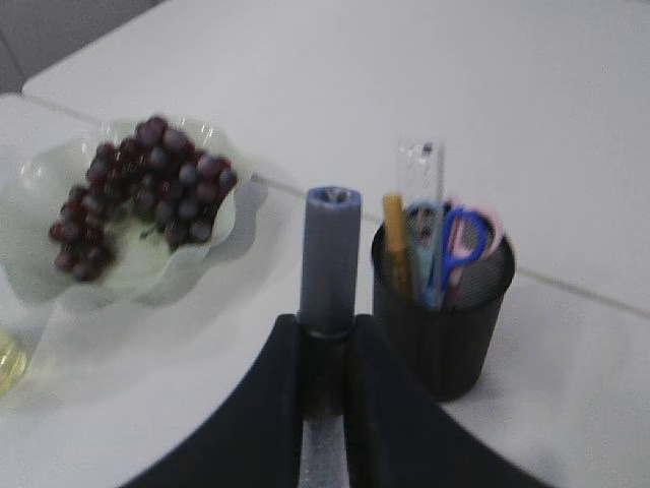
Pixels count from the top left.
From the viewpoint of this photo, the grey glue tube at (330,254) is 10.2 centimeters away.
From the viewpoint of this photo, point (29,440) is 34.3 centimeters away.
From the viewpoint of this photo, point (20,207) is 45.2 centimeters away.
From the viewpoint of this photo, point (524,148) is 51.1 centimeters away.
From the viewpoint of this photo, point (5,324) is 41.2 centimeters away.
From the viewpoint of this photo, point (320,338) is 10.7 centimeters away.
